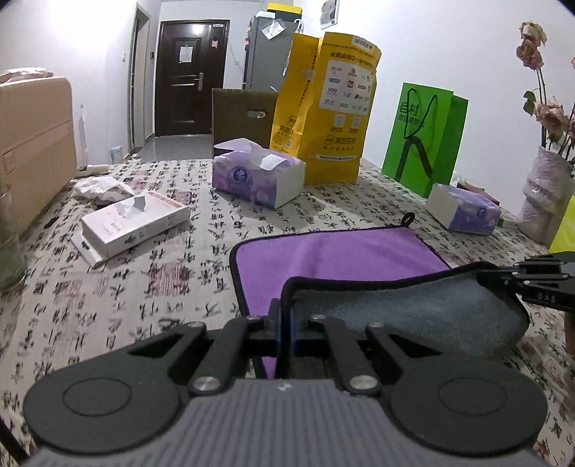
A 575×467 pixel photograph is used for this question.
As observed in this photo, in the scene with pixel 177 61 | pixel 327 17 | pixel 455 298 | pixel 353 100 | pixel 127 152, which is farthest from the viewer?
pixel 177 61

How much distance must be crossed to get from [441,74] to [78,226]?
1.287 meters

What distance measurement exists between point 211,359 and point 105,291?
0.221 meters

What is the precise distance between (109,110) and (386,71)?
2.514 m

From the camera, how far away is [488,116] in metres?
0.667

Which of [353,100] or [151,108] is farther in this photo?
[151,108]

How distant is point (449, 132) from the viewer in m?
0.497

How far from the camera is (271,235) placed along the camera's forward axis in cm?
35.0

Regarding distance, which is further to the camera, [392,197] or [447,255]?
[392,197]

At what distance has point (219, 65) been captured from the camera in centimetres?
356.7

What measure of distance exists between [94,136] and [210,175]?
244.5 cm

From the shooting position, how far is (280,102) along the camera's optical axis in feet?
1.614

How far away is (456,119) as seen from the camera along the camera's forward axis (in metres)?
0.485

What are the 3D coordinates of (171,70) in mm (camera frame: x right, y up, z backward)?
(-1868, 2733, -3429)

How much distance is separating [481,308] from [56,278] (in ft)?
1.499

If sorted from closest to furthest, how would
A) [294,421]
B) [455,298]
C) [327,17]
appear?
1. [294,421]
2. [455,298]
3. [327,17]

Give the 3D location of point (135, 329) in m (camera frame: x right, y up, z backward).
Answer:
(-0.128, -0.076, -0.192)

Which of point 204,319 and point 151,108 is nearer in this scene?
point 204,319

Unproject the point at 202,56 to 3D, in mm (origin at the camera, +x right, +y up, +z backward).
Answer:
(-1357, 2949, -3426)

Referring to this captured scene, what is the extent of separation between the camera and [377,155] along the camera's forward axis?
141.7 cm

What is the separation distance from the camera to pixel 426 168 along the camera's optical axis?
0.554 metres

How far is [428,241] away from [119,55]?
3213 millimetres

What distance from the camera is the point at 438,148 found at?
515mm
